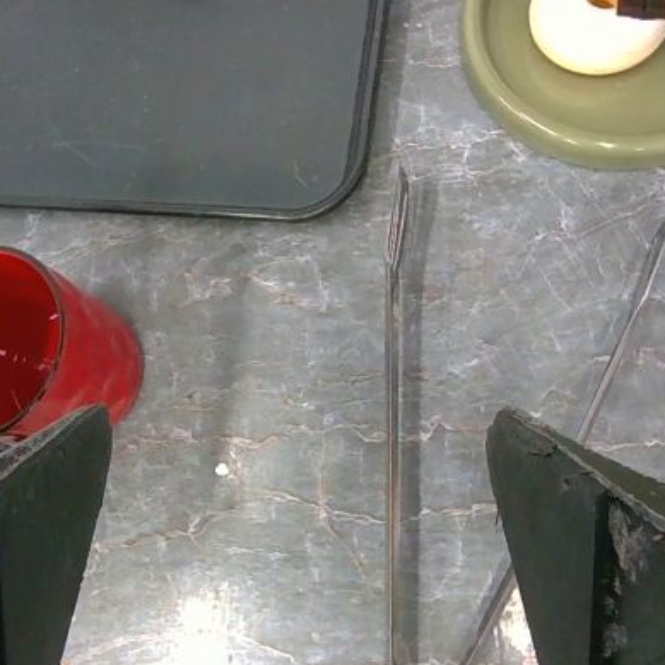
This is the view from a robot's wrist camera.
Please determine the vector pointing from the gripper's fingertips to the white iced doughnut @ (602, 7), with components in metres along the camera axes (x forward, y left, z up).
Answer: (0.178, -0.149, 0.183)
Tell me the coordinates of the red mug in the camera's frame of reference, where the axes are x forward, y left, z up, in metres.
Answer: (0.367, 0.162, -0.003)
